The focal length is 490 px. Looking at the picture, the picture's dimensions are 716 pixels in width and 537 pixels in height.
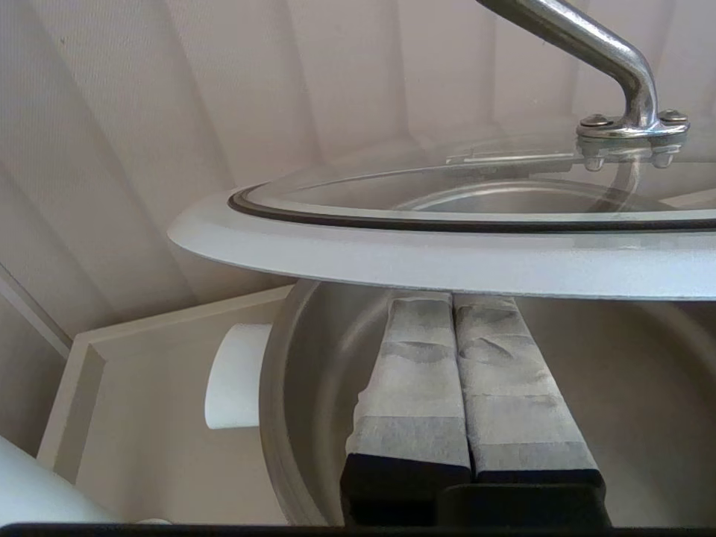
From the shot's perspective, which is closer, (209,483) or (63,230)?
(209,483)

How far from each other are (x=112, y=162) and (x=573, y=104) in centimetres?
39.7

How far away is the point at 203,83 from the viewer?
1.254 feet

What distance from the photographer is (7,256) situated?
1.457ft

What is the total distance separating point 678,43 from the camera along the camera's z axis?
40.6cm

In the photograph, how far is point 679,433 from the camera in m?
0.31

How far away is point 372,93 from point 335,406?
0.25 m

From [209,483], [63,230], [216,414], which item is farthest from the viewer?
[63,230]

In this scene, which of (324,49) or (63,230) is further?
(63,230)

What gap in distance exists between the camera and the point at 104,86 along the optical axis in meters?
0.38

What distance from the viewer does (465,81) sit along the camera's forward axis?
0.41 meters

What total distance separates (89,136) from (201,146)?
7.9 centimetres

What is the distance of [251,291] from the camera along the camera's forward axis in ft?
1.68

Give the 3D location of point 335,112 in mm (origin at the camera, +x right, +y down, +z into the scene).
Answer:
(-17, -129, 411)

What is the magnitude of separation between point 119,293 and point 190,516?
0.23 meters

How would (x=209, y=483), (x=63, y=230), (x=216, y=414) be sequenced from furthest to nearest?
(x=63, y=230), (x=209, y=483), (x=216, y=414)

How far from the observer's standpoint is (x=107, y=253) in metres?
0.46

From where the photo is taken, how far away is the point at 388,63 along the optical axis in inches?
15.41

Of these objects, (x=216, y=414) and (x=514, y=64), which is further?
(x=514, y=64)

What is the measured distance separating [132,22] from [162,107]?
0.06m

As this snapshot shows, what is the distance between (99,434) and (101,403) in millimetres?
31

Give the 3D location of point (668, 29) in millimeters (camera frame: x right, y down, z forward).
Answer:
(266, -205, 397)

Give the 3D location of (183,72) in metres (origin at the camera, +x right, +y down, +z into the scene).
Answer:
(-0.127, -0.144, 0.376)
